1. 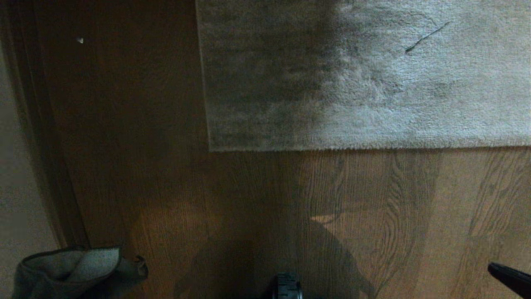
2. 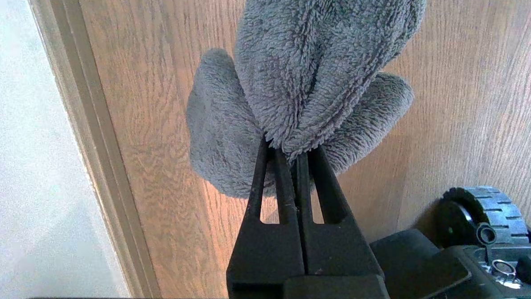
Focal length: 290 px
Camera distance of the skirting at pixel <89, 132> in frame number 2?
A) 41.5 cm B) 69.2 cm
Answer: A
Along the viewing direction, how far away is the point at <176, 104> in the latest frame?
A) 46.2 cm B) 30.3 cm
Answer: A
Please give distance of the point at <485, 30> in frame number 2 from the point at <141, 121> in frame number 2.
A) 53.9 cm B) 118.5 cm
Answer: A
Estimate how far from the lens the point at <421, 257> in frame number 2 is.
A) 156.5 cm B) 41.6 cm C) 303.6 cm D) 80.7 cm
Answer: B
